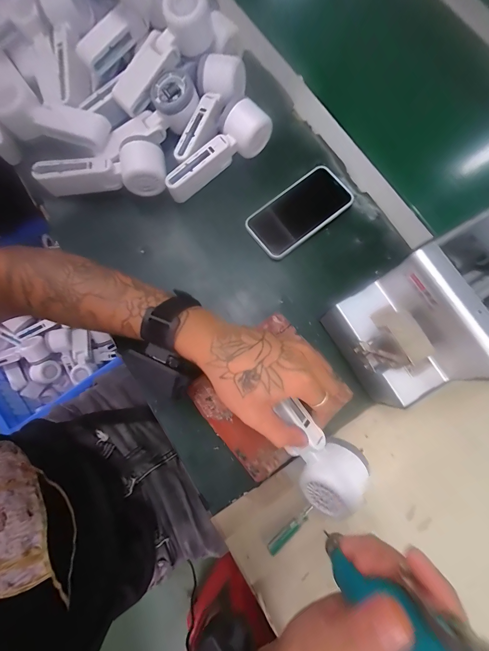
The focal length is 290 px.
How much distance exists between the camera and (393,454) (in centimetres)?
34.9

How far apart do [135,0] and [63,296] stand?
38.2cm

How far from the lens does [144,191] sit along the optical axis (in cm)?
40.7

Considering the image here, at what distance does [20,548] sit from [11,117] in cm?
48.6

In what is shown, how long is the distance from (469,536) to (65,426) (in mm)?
549

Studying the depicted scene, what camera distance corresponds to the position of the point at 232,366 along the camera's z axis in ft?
0.83

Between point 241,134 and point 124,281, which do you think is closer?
point 124,281

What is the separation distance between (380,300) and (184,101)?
1.172 feet

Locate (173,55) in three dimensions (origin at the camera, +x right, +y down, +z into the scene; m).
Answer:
(-0.091, -0.351, 0.377)

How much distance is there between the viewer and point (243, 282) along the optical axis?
40.3 cm

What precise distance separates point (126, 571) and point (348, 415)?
0.36m

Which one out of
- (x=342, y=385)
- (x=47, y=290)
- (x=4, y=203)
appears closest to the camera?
(x=47, y=290)

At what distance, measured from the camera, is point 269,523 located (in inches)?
13.27

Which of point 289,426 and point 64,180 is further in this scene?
point 64,180

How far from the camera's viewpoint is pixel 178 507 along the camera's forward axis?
44.5cm

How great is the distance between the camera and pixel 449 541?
33.3 centimetres

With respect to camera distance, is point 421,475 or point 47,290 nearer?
point 47,290

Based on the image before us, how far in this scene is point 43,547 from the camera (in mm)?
262

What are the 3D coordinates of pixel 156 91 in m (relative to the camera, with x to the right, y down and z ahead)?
(-0.115, -0.307, 0.382)

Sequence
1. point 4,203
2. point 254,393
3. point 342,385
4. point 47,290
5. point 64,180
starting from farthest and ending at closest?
point 4,203, point 64,180, point 342,385, point 47,290, point 254,393

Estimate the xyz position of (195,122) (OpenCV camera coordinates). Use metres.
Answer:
(-0.065, -0.271, 0.389)

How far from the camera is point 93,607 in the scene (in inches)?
14.18

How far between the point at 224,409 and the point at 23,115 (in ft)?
1.49
